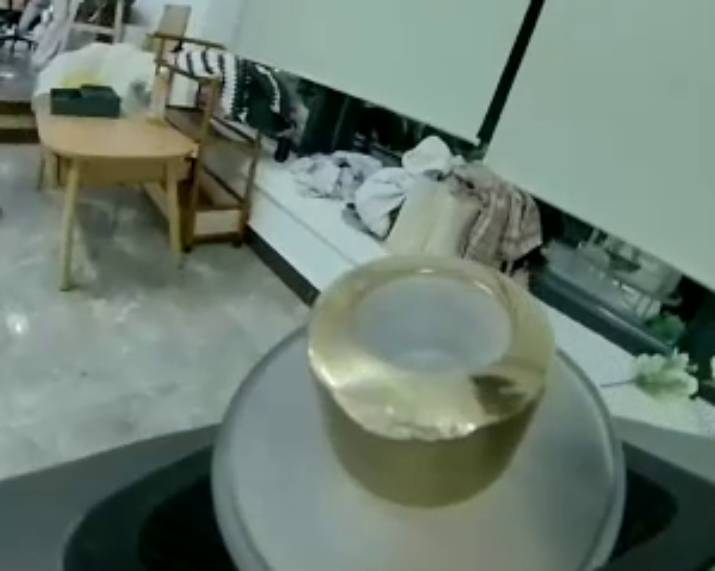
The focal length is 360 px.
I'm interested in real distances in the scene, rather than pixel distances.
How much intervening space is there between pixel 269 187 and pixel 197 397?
859 millimetres

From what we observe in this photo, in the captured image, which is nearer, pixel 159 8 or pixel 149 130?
pixel 149 130

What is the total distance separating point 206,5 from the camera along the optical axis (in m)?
1.72

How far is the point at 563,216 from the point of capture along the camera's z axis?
94.4cm

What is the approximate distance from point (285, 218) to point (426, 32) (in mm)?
859

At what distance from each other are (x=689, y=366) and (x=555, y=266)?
0.51 metres

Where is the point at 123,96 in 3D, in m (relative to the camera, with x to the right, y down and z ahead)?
(-1.017, -0.758, 1.304)

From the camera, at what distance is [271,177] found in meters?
1.43

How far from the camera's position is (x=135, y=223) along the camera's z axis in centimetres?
153.3

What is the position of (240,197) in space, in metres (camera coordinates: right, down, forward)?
(-0.544, -0.396, 1.619)

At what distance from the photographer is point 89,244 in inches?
51.44

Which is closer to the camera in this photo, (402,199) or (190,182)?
(402,199)

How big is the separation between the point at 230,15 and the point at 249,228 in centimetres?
137.8

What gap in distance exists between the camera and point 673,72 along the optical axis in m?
0.57

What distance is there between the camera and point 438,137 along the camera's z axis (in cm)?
115.8

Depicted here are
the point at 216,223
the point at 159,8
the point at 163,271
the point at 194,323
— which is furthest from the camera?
the point at 159,8

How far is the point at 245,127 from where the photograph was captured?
4.557 feet
